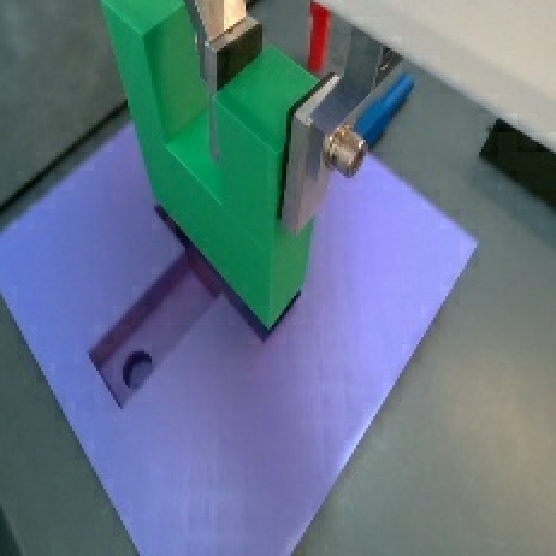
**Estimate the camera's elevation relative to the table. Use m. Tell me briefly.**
The camera is 0.255 m above the table.

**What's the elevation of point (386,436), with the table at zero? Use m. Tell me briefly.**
Relative to the table, the height of point (386,436) is 0.000 m.

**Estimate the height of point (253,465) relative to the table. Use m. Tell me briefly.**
Relative to the table, the height of point (253,465) is 0.053 m.

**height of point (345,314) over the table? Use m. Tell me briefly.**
Measured up from the table, point (345,314) is at 0.053 m.

